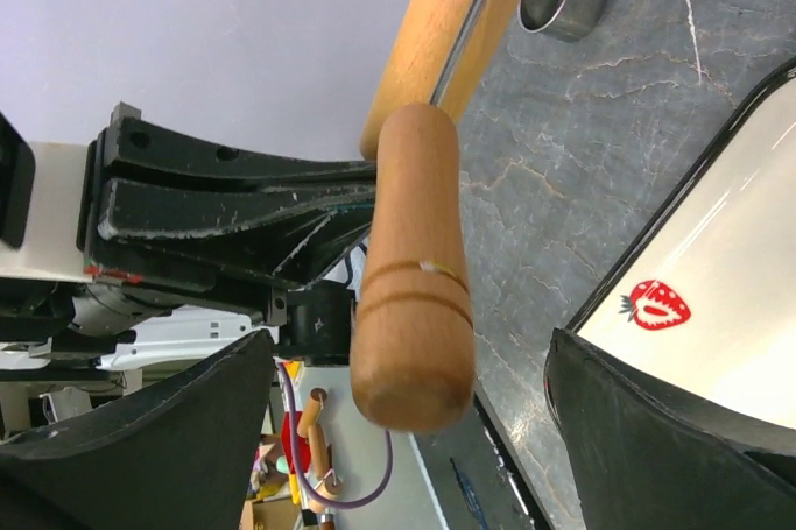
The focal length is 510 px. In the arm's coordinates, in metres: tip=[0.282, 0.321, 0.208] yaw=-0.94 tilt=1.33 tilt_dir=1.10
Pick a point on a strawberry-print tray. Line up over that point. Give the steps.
Strawberry-print tray: at (748, 303)
Where the gripper would land: (771, 348)
Gap right in the picture ≈ -0.008 m
Gap up in the picture ≈ 0.023 m
Picture right, in the arm's axes = (cos(yaw), sin(yaw)) = (cos(-0.94), sin(-0.94)) = (0.590, -0.808)
Picture up, in the arm's axes = (-sin(yaw), cos(yaw)) = (0.808, 0.590)
Move = gap right · picture right + gap up · picture up = -0.008 · (0.590, -0.808) + 0.023 · (0.808, 0.590) = (0.014, 0.020) m
New position = tip + move = (0.282, 0.321) + (0.014, 0.020) = (0.296, 0.341) m
Length of the move = √(0.014² + 0.020²) = 0.024 m
Lined up already (within 0.02 m)? 0.024 ≥ 0.02, so no
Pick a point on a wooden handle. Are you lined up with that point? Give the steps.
Wooden handle: at (411, 358)
Where the gripper would land: (771, 348)
Gap right in the picture ≈ 0.041 m, ignoring height (the point only appears left of the landing spot because of the viewpoint)
Gap up in the picture ≈ -0.006 m
Picture right, in the arm's axes = (cos(yaw), sin(yaw)) = (cos(-0.94), sin(-0.94)) = (0.590, -0.808)
Picture up, in the arm's axes = (-sin(yaw), cos(yaw)) = (0.808, 0.590)
Move = gap right · picture right + gap up · picture up = 0.041 · (0.590, -0.808) + (-0.006) · (0.808, 0.590) = (0.019, -0.037) m
New position = tip + move = (0.282, 0.321) + (0.019, -0.037) = (0.301, 0.284) m
Length of the move = √(0.019² + (-0.037)²) = 0.042 m
Lined up (within 0.02 m)? 0.042 ≥ 0.02, so no
